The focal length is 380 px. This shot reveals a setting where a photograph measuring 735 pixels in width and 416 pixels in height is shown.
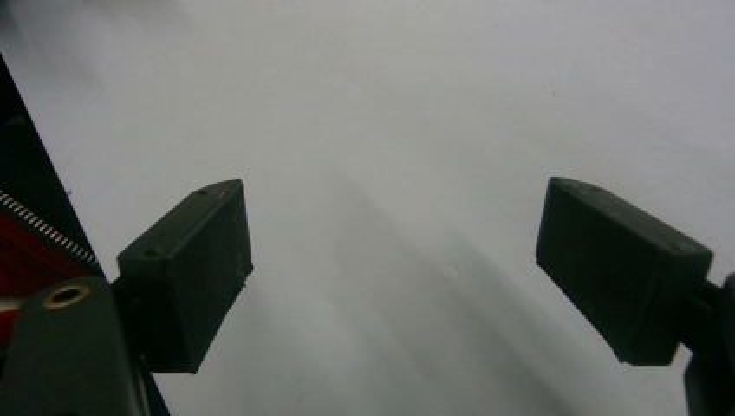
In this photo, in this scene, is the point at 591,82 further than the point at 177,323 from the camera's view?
Yes

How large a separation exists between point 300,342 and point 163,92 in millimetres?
152

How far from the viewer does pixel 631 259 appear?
0.222ft

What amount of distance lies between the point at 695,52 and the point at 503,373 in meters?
0.155

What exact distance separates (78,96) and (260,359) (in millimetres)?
186

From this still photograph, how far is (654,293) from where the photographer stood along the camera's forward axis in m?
0.064

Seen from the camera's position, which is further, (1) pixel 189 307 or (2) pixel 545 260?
(2) pixel 545 260

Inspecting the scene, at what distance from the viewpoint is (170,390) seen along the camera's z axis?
0.124m

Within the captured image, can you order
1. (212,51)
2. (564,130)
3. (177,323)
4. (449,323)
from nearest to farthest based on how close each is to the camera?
(177,323), (449,323), (564,130), (212,51)

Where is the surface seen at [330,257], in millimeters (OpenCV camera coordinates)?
(-13, 18, 139)

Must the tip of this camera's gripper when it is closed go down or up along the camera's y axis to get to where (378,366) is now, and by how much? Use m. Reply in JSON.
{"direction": "down", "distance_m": 0.044}

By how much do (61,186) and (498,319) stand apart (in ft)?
0.659

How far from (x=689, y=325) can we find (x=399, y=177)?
0.102 meters

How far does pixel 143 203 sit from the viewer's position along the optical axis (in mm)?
163

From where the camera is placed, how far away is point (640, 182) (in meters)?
0.133

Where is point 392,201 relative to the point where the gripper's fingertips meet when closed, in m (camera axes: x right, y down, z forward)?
(0.001, -0.009, 0.033)

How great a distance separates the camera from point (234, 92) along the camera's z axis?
187 millimetres

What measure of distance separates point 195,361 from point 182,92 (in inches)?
6.39

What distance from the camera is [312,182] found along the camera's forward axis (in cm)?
15.5

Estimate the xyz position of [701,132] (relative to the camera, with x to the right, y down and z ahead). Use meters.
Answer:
(0.124, -0.028, 0.139)

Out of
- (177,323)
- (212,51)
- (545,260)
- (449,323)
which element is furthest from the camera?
(212,51)

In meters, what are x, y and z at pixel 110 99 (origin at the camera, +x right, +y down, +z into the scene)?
(-0.138, -0.058, 0.200)

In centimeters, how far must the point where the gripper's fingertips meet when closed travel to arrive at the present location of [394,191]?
3.8

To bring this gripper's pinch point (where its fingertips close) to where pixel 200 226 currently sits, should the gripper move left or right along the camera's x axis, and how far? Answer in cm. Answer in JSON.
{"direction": "left", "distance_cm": 4.3}

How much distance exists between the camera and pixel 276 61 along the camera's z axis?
0.194m

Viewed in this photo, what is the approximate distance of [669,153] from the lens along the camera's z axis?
13.7cm

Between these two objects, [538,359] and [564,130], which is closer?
[538,359]
